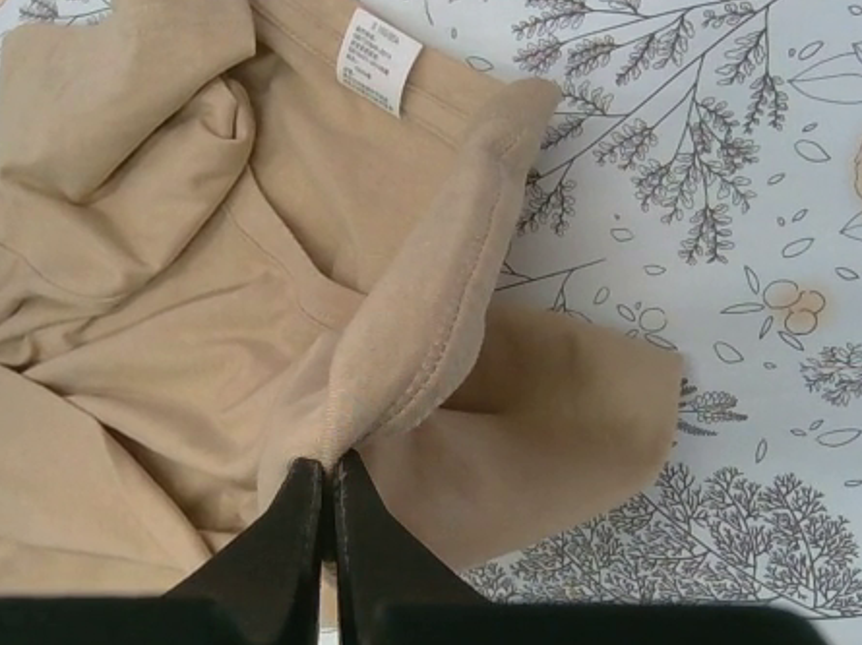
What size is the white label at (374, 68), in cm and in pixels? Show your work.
True size ≈ 2.4 cm
Edge pixels: (360, 93), (397, 30)
Apparent size = √((397 - 360)² + (93 - 30)²) = 73 px
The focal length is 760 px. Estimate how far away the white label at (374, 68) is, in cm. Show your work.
Distance = focal length · true size / apparent size = 760 · 2.4 / 73 = 25.0 cm
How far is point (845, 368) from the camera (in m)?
0.220
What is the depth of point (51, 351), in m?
0.356
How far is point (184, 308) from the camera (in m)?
0.316
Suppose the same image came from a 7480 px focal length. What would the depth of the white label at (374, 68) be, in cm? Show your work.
Distance = focal length · true size / apparent size = 7480 · 2.4 / 73 = 245.9 cm
